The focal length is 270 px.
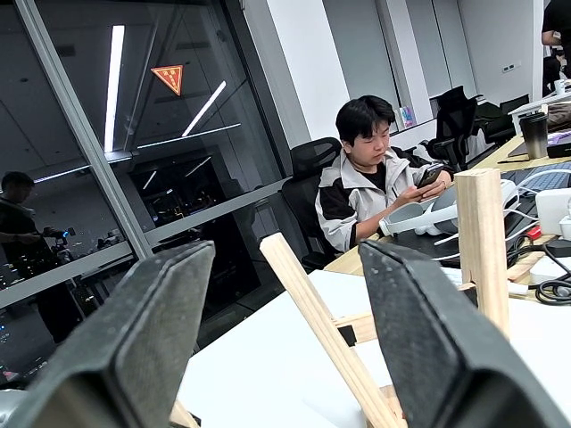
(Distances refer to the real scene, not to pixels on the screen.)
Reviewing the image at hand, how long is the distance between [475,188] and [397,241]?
0.507 m

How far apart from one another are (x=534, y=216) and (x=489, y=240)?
1.662 feet

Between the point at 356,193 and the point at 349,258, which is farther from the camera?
the point at 356,193

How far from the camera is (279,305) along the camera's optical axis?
0.622m

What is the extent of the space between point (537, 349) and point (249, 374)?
0.382m

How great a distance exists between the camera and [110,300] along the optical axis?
2.46 inches

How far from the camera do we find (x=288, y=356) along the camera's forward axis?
17.50 inches

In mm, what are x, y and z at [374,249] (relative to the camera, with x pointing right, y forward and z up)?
(30, 90, -6)

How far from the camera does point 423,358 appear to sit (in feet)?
0.201

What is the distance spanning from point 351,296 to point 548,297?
29.2cm

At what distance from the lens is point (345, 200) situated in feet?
3.600

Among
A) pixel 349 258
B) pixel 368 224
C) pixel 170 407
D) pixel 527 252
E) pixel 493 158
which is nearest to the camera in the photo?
pixel 170 407

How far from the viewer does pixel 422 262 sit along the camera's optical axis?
7.2cm

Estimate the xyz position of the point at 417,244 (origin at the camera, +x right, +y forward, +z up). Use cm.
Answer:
(30.8, 63.2, -3.4)

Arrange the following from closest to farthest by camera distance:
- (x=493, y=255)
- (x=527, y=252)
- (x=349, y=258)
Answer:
(x=493, y=255) → (x=527, y=252) → (x=349, y=258)

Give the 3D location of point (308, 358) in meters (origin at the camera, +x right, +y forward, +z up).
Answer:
(0.036, 0.422, -0.201)

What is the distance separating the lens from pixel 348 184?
1.093 meters

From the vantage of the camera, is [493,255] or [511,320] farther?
[511,320]

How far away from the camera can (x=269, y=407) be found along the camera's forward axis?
36.1cm

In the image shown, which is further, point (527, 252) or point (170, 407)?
point (527, 252)

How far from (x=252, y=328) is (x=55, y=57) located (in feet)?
5.038

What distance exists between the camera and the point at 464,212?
0.236 metres

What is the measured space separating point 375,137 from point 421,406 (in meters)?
1.058
